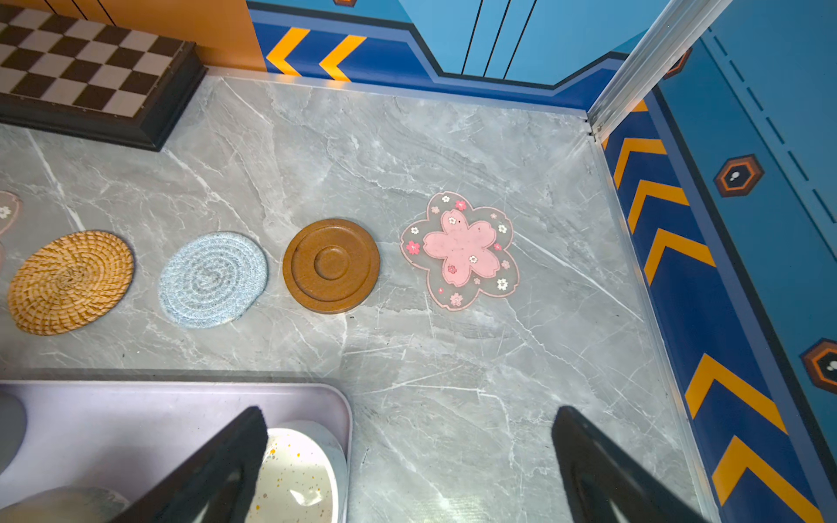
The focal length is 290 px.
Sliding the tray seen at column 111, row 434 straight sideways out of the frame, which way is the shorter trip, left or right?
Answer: Left
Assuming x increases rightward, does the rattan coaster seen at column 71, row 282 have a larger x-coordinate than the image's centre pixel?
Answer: No
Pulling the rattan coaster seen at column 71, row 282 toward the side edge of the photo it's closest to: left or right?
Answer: Left
